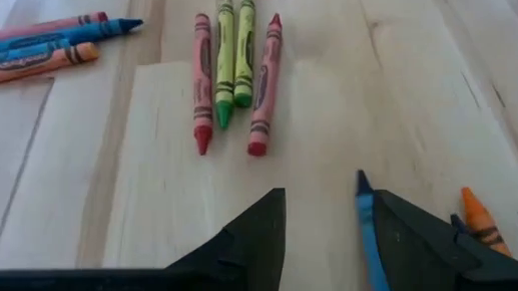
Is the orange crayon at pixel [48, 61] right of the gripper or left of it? left
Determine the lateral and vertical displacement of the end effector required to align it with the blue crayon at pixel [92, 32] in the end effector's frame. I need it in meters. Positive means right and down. [-0.130, -0.054]
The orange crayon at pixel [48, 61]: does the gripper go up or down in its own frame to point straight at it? up
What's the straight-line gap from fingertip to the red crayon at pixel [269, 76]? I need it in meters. 0.080
